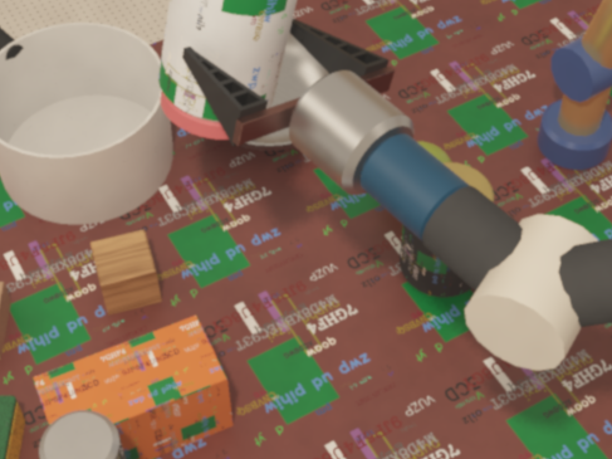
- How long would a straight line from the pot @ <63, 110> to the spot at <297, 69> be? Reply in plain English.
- The distance is about 23.6 centimetres.
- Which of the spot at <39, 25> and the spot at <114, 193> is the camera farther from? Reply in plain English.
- It would be the spot at <39, 25>.
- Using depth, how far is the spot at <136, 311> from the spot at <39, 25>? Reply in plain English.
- Somewhere around 128.1 centimetres.
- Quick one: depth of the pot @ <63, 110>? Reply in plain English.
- It's 109.8 centimetres away.
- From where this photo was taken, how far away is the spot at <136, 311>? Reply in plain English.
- 95.7 centimetres or so.
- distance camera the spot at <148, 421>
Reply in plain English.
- It's roughly 82.6 centimetres from the lens.
